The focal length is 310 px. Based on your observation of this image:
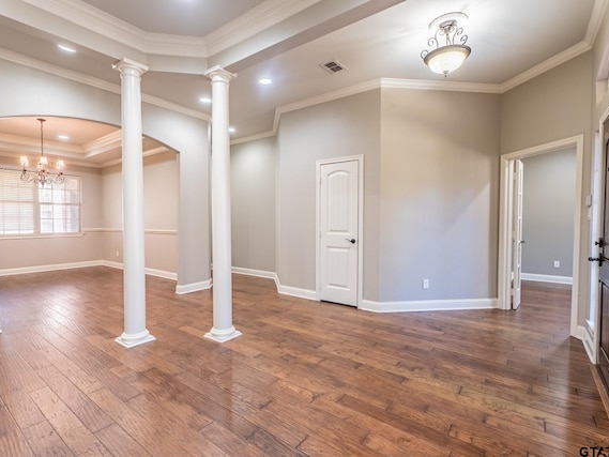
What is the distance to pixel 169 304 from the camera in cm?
437

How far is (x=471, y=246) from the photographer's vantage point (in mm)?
4302

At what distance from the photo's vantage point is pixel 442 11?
2.70 metres

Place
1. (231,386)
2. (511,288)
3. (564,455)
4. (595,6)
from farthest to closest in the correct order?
(511,288) → (595,6) → (231,386) → (564,455)

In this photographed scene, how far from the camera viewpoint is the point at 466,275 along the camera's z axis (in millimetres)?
4314

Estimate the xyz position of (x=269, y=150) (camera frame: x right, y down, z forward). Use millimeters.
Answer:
(-739, -1603, 6233)

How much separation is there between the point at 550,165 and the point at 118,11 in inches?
286

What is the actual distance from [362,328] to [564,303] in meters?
3.30

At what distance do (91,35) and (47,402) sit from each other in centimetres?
309

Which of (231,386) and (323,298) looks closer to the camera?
(231,386)

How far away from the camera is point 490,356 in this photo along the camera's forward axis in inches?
113

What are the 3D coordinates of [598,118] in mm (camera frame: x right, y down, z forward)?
(2685, -1010, 2932)

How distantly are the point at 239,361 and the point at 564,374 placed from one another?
268cm

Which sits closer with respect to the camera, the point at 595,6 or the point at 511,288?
the point at 595,6

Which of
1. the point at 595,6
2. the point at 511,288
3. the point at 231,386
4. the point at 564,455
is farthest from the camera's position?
the point at 511,288

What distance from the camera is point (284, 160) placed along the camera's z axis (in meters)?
4.98

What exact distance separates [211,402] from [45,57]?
3.85 metres

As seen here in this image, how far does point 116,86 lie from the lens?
3.82m

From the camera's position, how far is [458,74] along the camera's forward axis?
390 cm

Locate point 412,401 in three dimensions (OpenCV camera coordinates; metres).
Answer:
(0.74, 1.19, 2.13)

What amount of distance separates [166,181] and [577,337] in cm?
682

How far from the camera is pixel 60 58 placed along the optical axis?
3.15m

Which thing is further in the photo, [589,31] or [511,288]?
[511,288]
